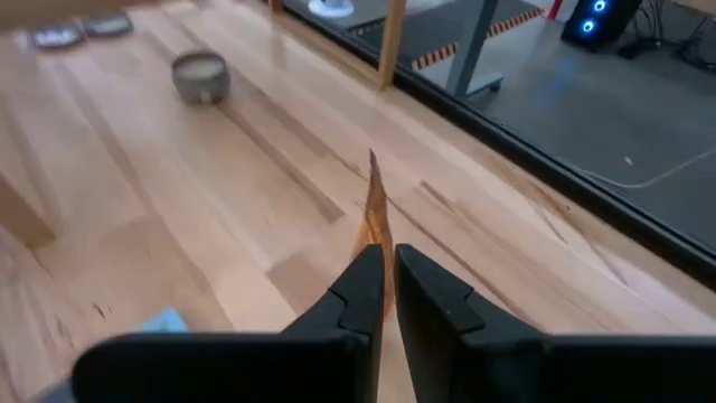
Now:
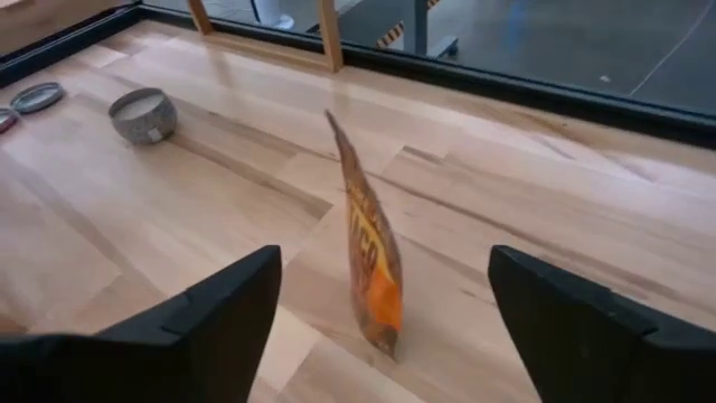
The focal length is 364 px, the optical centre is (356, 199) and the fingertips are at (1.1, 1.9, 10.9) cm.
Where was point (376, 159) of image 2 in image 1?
[394, 185]
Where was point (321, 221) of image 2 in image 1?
[332, 225]
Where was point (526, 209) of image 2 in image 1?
[508, 273]
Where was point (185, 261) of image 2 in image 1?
[205, 222]
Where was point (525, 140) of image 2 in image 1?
[529, 210]
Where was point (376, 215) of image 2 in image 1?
[383, 237]
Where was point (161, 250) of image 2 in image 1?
[186, 205]
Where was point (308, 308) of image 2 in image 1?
[294, 294]
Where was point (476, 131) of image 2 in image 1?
[488, 188]
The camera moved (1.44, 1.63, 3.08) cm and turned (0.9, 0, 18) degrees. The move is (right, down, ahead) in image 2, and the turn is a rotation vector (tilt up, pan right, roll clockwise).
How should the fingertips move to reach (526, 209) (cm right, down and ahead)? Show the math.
Match in image 1: (508, 273)
Lens distortion: small
Without the rotation = (508, 273) rotated by (-0.9, 0, -18) degrees = (525, 228)
Parallax in y = 228 − 209 = 19 px
Pixels from centre = 228 − 199 = 29 px
Depth = (focal length × move down − pixels from centre × move ahead) ÷ parallax = (364 × 1.63 − 29 × 3.08) ÷ 19 = (593.32 − 89.32) ÷ 19 = 504 ÷ 19 = 26.5 cm
Right of the camera = (x − centre x) × depth ÷ focal length = (526 − 356) × 26.5 ÷ 364 = 12.4 cm
Down from the camera = (y − centre y) × depth ÷ focal length = (209 − 199) × 26.5 ÷ 364 = 0.7 cm
From the fingertips = (right, down, depth) − fingertips = (12.4, 0.7, 26.5) − (1.1, 1.9, 10.9) = (11.3, -1.2, 15.6) cm
Is that point where the fingertips would close? no
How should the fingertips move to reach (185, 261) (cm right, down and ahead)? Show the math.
Match in image 1: (205, 222)
Lens distortion: small
Without the rotation = (205, 222) rotated by (-0.9, 0, -18) degrees = (220, 273)
Parallax in x = 220 − 185 = 35 px
Pixels from centre = 220 − 356 = -136 px
Depth = (focal length × move right − pixels from centre × move ahead) ÷ parallax = (364 × 1.44 − (-136) × 3.08) ÷ 35 = (524.16 − (-418.88)) ÷ 35 = 943.04 ÷ 35 = 26.9 cm
Right of the camera ≈ -12.8 cm
Down from the camera ≈ 4.6 cm
From the fingertips = (right, down, depth) − fingertips = (-12.8, 4.6, 26.9) − (1.1, 1.9, 10.9) = (-13.9, 2.7, 16.0) cm
Is that point where the fingertips would close? no
